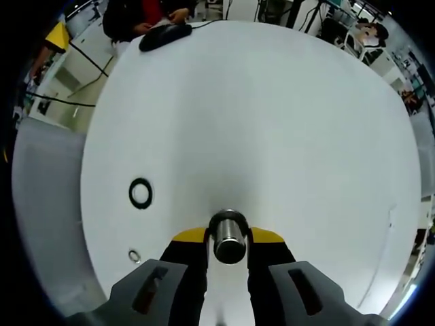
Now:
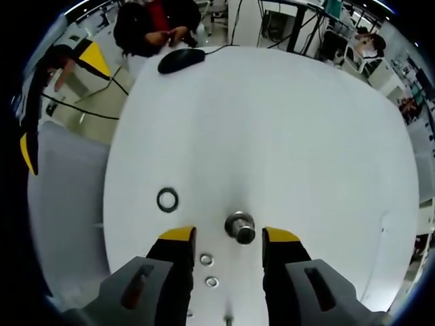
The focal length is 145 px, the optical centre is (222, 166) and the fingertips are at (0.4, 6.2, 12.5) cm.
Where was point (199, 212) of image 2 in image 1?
[180, 210]
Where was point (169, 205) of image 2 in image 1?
[143, 199]
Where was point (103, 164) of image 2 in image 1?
[80, 156]
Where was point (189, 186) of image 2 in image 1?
[168, 179]
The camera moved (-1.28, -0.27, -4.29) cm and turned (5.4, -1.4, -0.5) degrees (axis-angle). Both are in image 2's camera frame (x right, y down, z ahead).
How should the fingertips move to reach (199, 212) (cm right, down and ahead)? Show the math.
In image 1: (180, 210)
Lens distortion: too large to triangulate
Depth by eye ≈ 17.8 cm
Right of the camera ≈ -3.0 cm
Down from the camera ≈ 6.0 cm
Offset = (right, down, depth) - fingertips = (-3.0, 6.0, 17.8) - (0.4, 6.2, 12.5) = (-3.4, -0.2, 5.3) cm
Between the fingers? no
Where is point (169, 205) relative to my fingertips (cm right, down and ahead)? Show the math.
In image 1: (143, 199)
Lens distortion: too large to triangulate
Depth by eye ≈ 18.1 cm
Right of the camera ≈ -7.1 cm
Down from the camera ≈ 5.2 cm
Offset = (right, down, depth) - fingertips = (-7.1, 5.2, 18.1) - (0.4, 6.2, 12.5) = (-7.5, -1.0, 5.6) cm
Between the fingers? no
